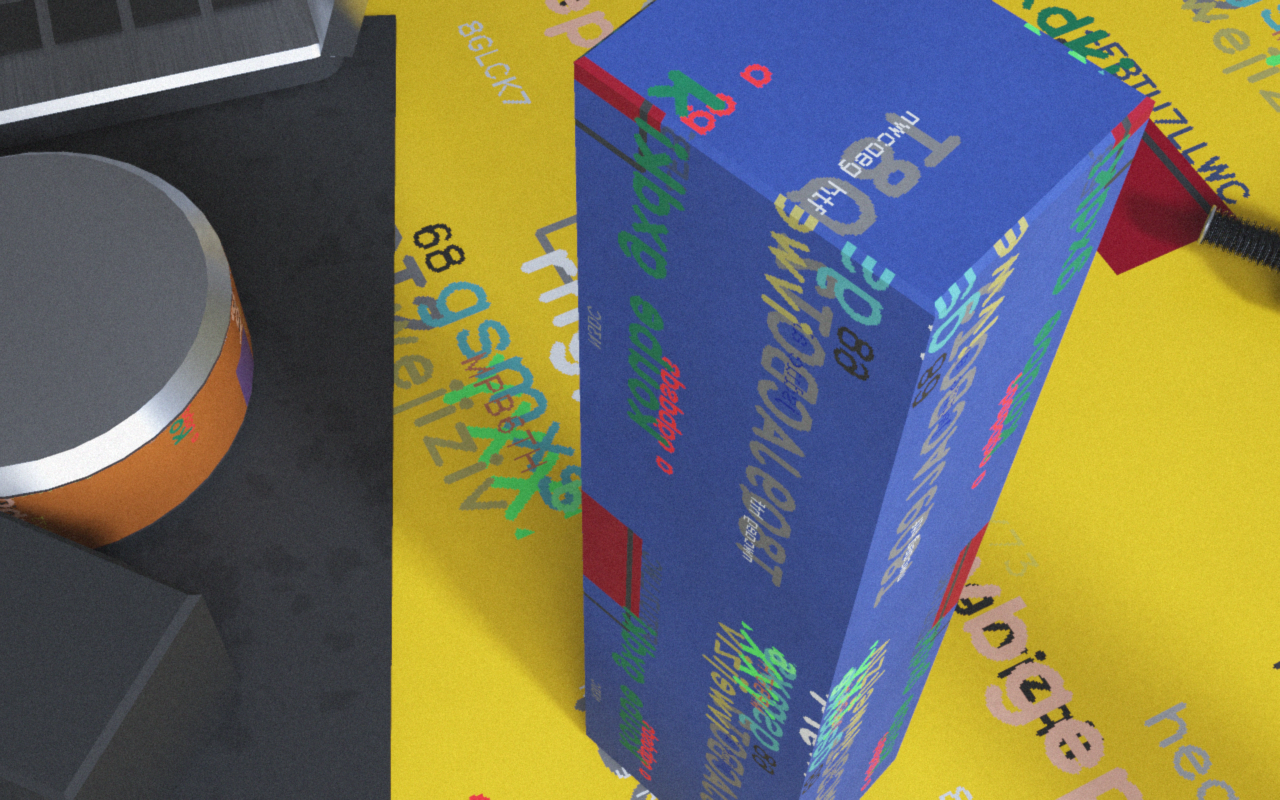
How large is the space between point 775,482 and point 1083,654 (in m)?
0.163

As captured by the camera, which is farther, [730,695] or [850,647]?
[730,695]

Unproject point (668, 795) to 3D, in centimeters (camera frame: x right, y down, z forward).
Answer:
(0.5, 7.4, 32.5)

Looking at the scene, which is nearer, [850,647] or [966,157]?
[966,157]

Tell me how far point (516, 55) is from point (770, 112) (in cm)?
26.9

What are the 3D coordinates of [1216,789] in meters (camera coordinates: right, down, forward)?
(0.111, 0.075, 0.335)

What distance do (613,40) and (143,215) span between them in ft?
0.668

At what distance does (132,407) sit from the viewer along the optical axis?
1.094ft

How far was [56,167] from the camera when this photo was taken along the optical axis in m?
0.365

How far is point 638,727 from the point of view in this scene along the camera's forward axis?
311 millimetres

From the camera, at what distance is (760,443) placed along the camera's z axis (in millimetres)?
206

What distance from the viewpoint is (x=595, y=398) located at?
0.759 ft

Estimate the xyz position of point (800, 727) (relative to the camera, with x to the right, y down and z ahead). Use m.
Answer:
(0.024, 0.048, 0.255)

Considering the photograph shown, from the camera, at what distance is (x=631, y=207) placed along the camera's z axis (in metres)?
0.191

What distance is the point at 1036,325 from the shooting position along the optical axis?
0.200 m

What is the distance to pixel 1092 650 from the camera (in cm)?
35.0

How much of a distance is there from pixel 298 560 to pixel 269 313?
6.3cm

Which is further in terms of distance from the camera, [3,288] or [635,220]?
[3,288]

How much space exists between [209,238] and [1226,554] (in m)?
0.221

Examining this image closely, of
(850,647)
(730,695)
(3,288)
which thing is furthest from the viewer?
(3,288)

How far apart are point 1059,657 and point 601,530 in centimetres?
13.0

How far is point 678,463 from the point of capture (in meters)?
0.226

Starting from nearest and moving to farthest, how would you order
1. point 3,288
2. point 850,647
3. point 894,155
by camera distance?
1. point 894,155
2. point 850,647
3. point 3,288
